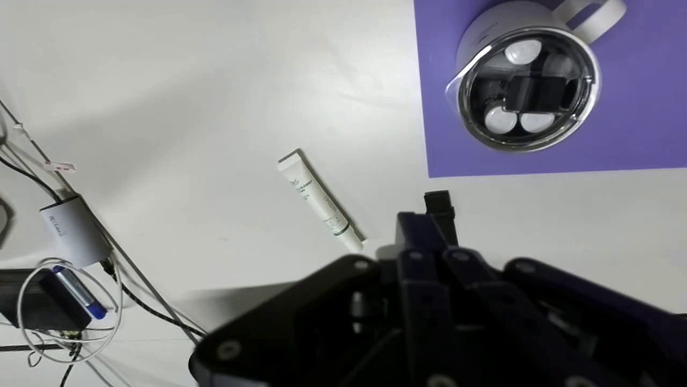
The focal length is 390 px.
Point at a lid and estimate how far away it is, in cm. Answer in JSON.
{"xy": [528, 129], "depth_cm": 27.7}
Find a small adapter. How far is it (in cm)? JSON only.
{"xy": [74, 230], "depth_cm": 56.7}
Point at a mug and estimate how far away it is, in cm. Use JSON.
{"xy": [505, 18], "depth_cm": 26.9}
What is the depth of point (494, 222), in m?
0.433
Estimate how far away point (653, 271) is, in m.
0.425
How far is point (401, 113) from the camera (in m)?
0.387
